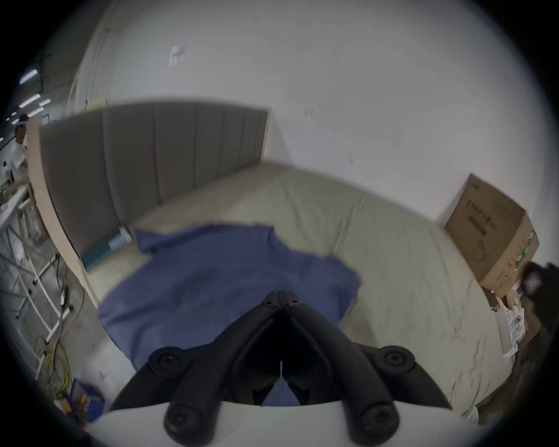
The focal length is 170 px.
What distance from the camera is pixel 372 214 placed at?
2.163 feet

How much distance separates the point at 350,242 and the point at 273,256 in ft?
0.811

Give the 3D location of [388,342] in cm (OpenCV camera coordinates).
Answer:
(21.0, 22.9, 22.1)

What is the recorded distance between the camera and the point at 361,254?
0.423 meters

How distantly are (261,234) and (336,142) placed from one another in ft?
2.774

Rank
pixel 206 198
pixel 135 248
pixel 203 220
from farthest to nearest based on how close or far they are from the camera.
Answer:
pixel 206 198
pixel 203 220
pixel 135 248

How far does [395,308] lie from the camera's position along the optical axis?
28.7 cm

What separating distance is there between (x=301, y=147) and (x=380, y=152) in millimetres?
516

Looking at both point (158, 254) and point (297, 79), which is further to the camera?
point (297, 79)

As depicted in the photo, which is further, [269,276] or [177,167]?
[177,167]

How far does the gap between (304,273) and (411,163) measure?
3.388ft

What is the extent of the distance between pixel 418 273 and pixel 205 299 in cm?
59.4

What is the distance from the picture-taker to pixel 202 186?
0.578 metres

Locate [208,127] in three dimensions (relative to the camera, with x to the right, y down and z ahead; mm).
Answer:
(-265, -359, 511)

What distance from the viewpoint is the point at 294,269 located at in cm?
33.3

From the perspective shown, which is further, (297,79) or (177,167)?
(297,79)

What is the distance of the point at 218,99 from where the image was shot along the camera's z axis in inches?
38.68

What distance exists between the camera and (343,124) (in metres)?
0.844

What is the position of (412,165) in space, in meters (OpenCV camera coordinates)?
(0.845, -0.374, 0.792)

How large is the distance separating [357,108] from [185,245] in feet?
3.569

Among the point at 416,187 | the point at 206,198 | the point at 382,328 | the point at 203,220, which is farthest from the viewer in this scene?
the point at 416,187

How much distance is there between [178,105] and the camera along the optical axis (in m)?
0.348

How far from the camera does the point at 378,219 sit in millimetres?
638
